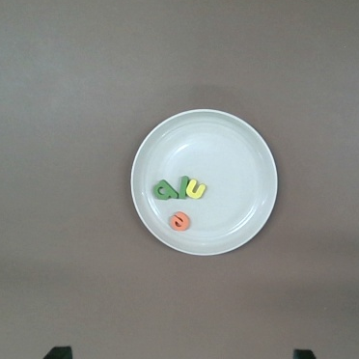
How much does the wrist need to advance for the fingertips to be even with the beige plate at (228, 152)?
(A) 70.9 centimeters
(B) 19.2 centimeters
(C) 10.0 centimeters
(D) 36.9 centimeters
(D) 36.9 centimeters
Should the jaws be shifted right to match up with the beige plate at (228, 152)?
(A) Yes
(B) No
(A) Yes
